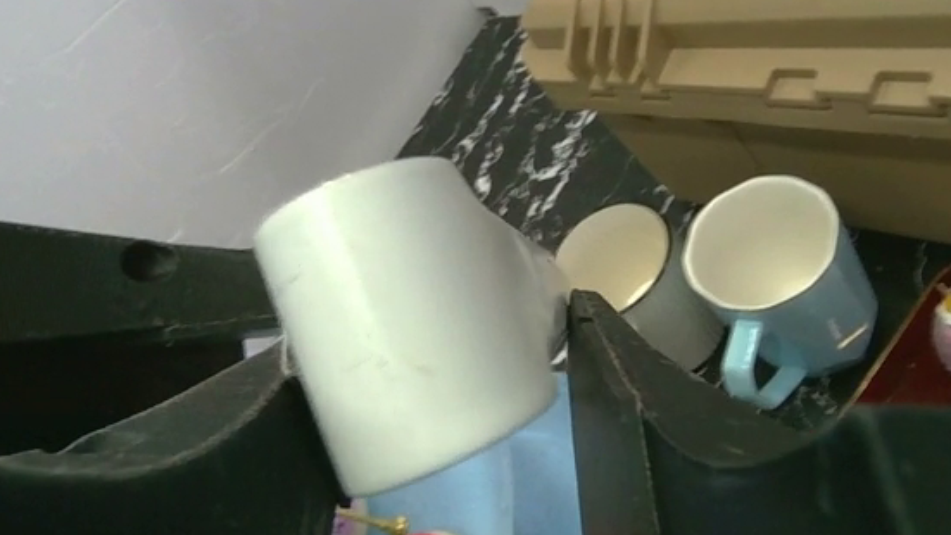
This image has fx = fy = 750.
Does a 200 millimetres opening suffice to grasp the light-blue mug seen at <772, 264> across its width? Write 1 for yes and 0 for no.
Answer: 1
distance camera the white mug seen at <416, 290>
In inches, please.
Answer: 4.1 inches
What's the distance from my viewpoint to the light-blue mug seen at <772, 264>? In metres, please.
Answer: 0.381 metres
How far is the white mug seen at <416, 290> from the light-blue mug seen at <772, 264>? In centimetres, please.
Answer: 31.5 centimetres
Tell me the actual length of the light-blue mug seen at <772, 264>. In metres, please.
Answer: 0.114 metres
